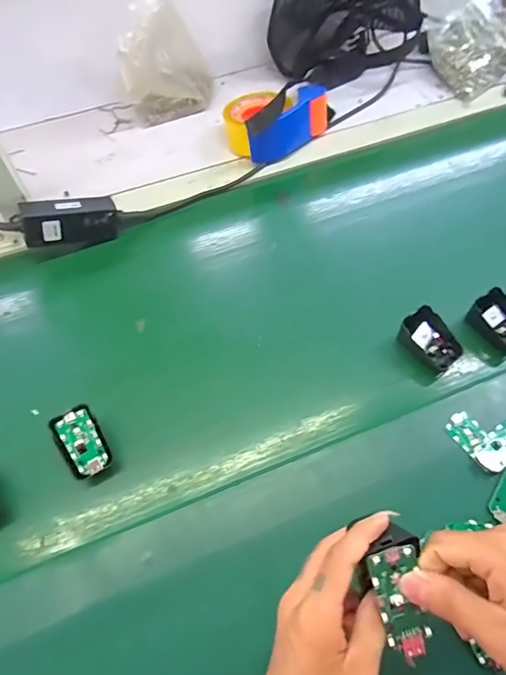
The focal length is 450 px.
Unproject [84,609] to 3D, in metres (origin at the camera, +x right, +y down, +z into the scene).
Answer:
(-0.147, 0.236, 0.390)

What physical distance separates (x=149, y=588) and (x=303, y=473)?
17.2 cm

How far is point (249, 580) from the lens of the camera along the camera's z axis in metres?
0.411

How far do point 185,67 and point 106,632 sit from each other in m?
0.760

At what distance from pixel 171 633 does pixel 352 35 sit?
96.0 cm

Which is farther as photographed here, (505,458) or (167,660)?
(505,458)

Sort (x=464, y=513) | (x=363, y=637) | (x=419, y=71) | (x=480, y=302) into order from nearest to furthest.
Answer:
(x=363, y=637) < (x=464, y=513) < (x=480, y=302) < (x=419, y=71)

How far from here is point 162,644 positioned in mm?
385

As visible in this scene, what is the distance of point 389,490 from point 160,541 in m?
0.221

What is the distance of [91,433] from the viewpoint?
45.1 centimetres

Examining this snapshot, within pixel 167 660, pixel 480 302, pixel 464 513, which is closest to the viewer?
pixel 167 660

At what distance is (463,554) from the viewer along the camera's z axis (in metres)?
0.271

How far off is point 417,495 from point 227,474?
18.6 cm

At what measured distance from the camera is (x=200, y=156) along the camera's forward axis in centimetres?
72.0

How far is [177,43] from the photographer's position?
2.250 feet

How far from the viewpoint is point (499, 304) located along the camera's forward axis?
52.2 centimetres

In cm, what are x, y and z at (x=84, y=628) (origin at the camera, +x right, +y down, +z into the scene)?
(-14.4, 24.8, 38.3)

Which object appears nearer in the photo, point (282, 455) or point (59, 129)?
point (282, 455)

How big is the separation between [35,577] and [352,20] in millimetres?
975

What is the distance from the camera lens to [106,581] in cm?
39.8

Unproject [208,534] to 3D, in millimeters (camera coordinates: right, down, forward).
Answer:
(-42, 183, 419)

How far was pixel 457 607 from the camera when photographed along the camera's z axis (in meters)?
0.264

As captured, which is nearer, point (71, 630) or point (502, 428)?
point (71, 630)
